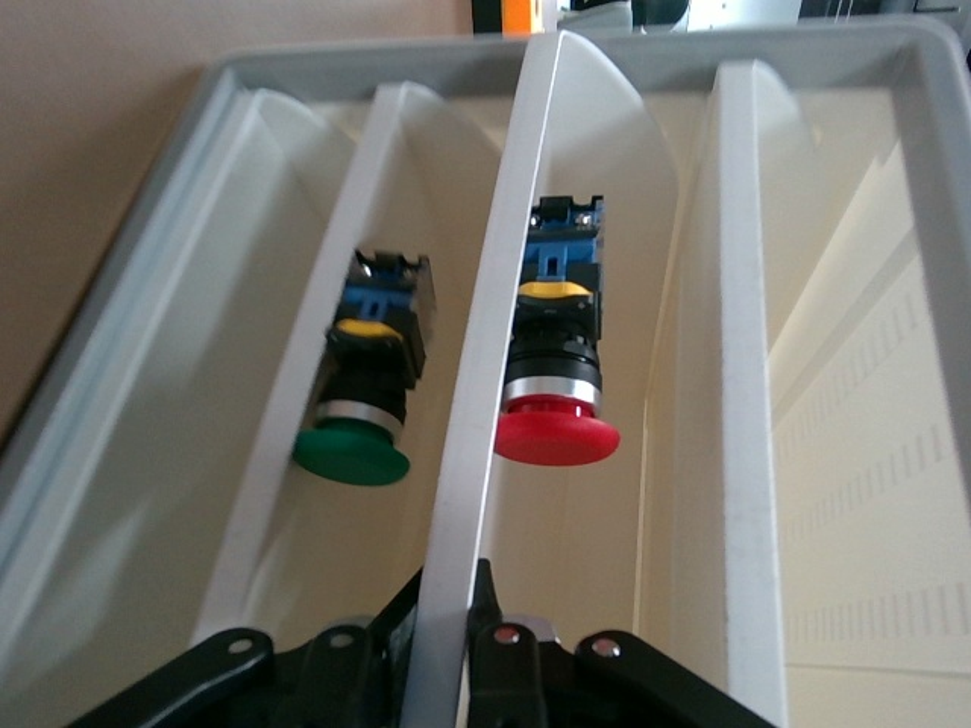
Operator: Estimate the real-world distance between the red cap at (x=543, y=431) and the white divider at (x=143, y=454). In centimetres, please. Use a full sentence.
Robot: Going straight from the red cap at (x=543, y=431) to the white divider at (x=143, y=454) covers 14.5 cm.
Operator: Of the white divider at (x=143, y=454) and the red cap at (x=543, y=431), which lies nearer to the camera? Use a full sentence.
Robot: Comparing the white divider at (x=143, y=454) with the red cap at (x=543, y=431), the nearer to the camera is the red cap.
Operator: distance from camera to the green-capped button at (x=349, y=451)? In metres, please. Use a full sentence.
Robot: The depth of the green-capped button at (x=349, y=451) is 0.179 m.
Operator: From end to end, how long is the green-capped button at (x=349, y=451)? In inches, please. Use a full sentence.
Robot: Tip to tip, the green-capped button at (x=349, y=451) measures about 1.4 in.
